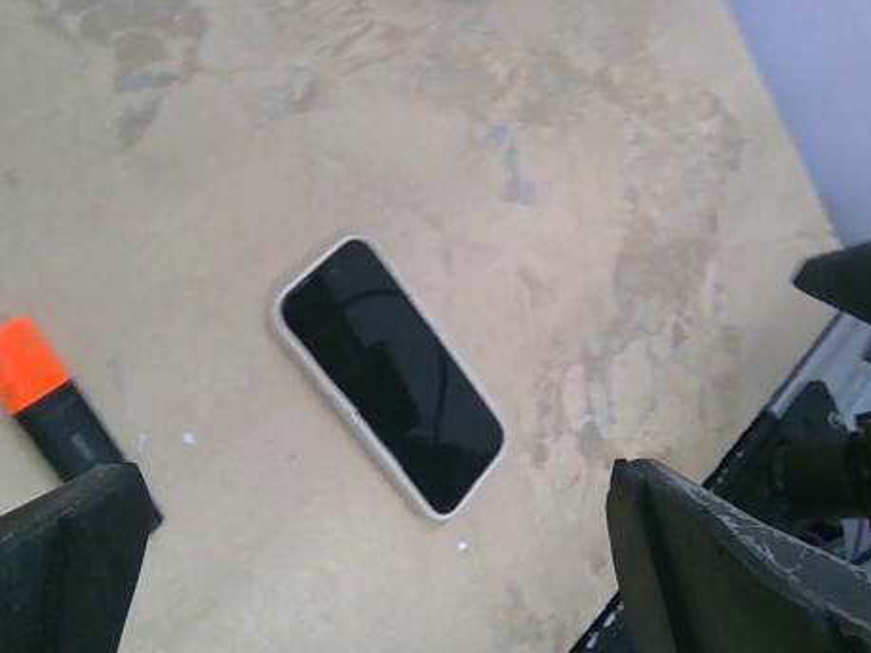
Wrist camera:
(1) Exercise: find the lateral displacement from the fingertips to the phone at [358, 334]. In inches, please. Positive means right.
Solution: -1.0
(2) Would moving the gripper 18 in in its pointing direction leave it still before the phone at [358, 334]? Yes or no?
Solution: no
